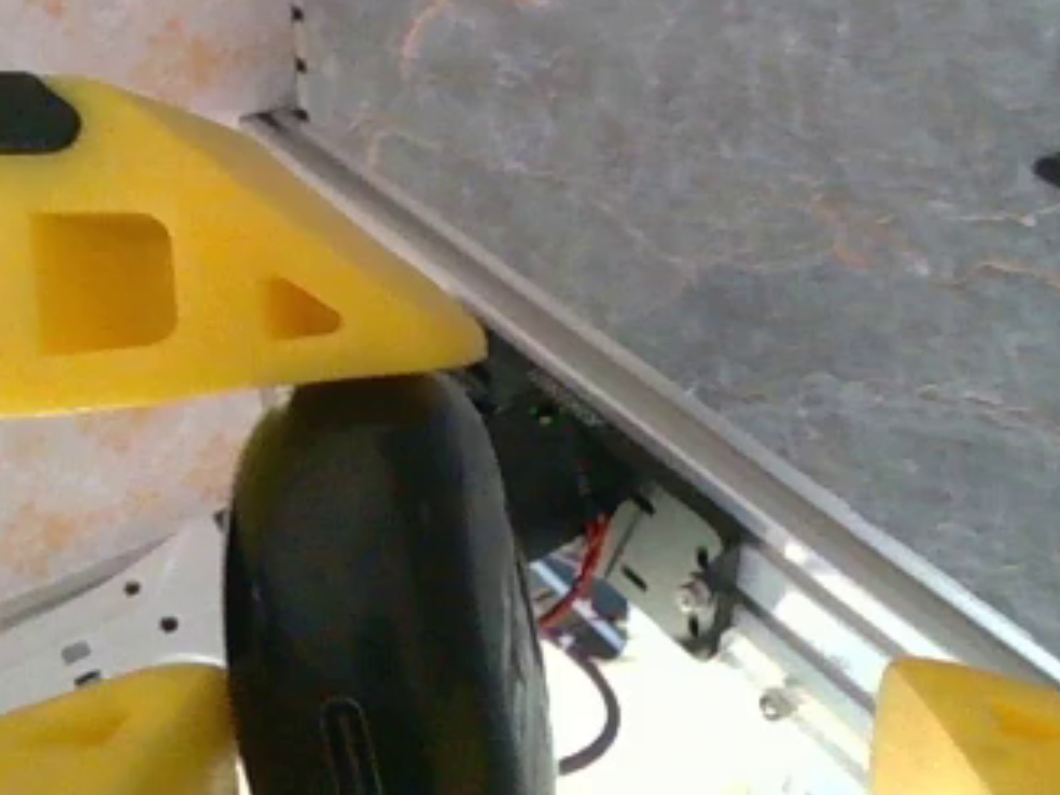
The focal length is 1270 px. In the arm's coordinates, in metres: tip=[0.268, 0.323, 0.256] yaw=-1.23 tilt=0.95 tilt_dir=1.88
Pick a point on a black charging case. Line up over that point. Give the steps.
Black charging case: pixel (379, 673)
Going straight down, the gripper lands at: (557, 716)
Error right in the image ~ -0.005 m
Error up in the image ~ 0.007 m
Image right, in the arm's axes = (cos(yaw), sin(yaw)) = (cos(-1.23), sin(-1.23)) = (0.334, -0.942)
Image up, in the arm's axes = (-sin(yaw), cos(yaw)) = (0.942, 0.334)
Move = error right * image right + error up * image up = -0.005 * (0.334, -0.942) + 0.007 * (0.942, 0.334) = (0.005, 0.007) m
Goal = tip + move = (0.268, 0.323) + (0.005, 0.007) = (0.273, 0.330) m
Distance to move = sqrt(0.005**2 + 0.007**2) = 0.009 m
Lined up to begin with (within 0.02 m)? 0.009 < 0.02, so yes
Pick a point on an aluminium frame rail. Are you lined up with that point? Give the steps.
Aluminium frame rail: pixel (796, 544)
Going straight down, the gripper lands at: (557, 716)
Error right in the image ~ -0.185 m, ignoring height (the point only appears right of the landing spot because of the viewpoint)
Error up in the image ~ -0.207 m, ignoring height (the point only appears above the landing spot because of the viewpoint)
Image right, in the arm's axes = (cos(yaw), sin(yaw)) = (cos(-1.23), sin(-1.23)) = (0.334, -0.942)
Image up, in the arm's axes = (-sin(yaw), cos(yaw)) = (0.942, 0.334)
Move = error right * image right + error up * image up = -0.185 * (0.334, -0.942) + (-0.207) * (0.942, 0.334) = (-0.257, 0.105) m
Goal = tip + move = (0.268, 0.323) + (-0.257, 0.105) = (0.011, 0.428) m
Distance to move = sqrt((-0.257)**2 + 0.105**2) = 0.278 m
Lined up (within 0.02 m)? 0.278 >= 0.02, so no
